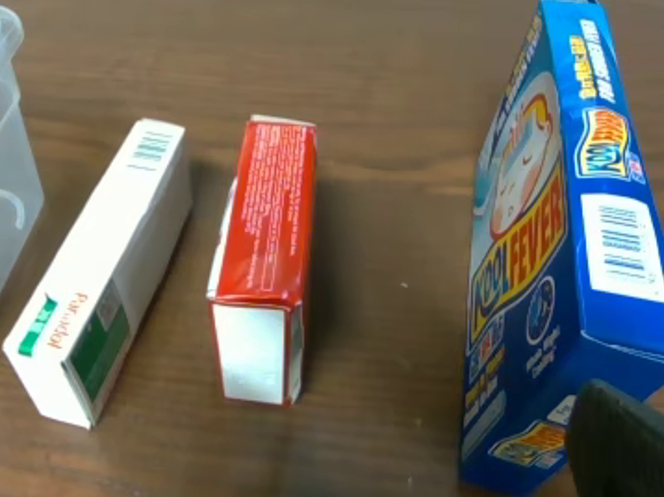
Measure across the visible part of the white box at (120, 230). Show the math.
Actual span ≈ 12.8 cm
Edge pixels: (37, 411), (170, 123)
Apparent span = √((170 − 37)² + (411 − 123)²) = 317 px
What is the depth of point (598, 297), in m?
0.141
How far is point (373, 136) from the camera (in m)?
0.345
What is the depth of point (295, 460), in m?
0.220
